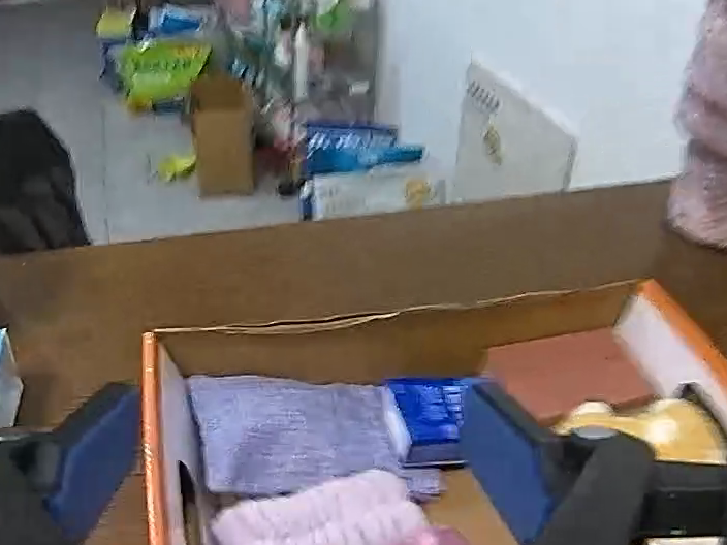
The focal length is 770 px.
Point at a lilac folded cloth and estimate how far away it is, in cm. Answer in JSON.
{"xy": [287, 428], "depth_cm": 41.1}
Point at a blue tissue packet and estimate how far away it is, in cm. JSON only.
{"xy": [427, 413], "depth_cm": 42.5}
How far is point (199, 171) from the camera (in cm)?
222.3
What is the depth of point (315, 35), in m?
2.07
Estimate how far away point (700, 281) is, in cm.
60.8
